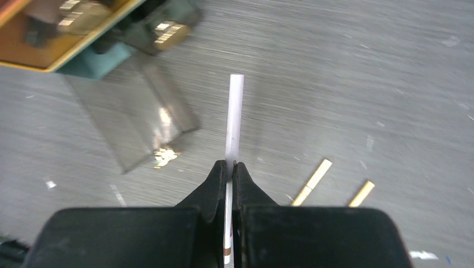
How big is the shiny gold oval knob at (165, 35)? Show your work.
Actual span ≈ 3.4 cm
Edge pixels: (155, 41), (184, 25)
Span in pixels = sqrt((184 - 155)^2 + (41 - 25)^2) = 33 px
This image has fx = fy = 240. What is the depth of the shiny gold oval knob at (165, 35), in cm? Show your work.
Depth = focal length * actual span / span in pixels = 240 * 3.4 / 33 = 24.7 cm
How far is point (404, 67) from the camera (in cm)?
26.8
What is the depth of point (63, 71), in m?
0.257
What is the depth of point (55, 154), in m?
0.337
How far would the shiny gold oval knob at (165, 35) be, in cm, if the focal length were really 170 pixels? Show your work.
Depth = focal length * actual span / span in pixels = 170 * 3.4 / 33 = 17.5 cm
